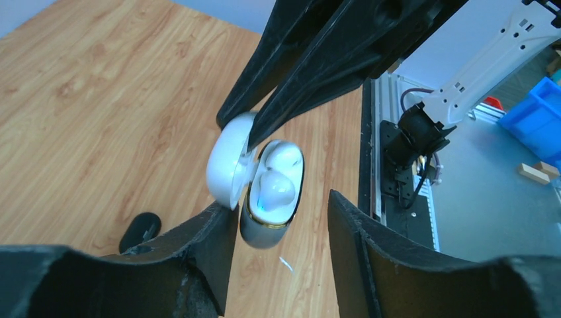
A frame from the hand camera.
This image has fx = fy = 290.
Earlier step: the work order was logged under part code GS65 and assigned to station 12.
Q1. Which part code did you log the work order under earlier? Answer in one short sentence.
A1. The work order was logged under part code GS65.

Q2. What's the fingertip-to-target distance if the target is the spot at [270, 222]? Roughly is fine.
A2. The spot at [270, 222] is 4 centimeters away.

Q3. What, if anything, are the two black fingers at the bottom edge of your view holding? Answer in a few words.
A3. Nothing; they are open.

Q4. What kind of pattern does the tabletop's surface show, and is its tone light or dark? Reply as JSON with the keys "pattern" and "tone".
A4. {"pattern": "wood grain", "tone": "light"}

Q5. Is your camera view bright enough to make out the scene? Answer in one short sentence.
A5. Yes, the scene is well lit and easy to make out.

